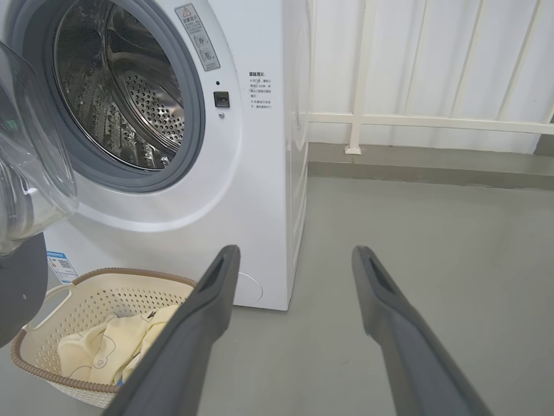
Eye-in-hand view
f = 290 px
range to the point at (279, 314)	63.1 cm
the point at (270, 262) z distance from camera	53.8 cm
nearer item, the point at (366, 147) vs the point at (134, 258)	the point at (134, 258)
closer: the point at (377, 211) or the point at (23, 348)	the point at (23, 348)
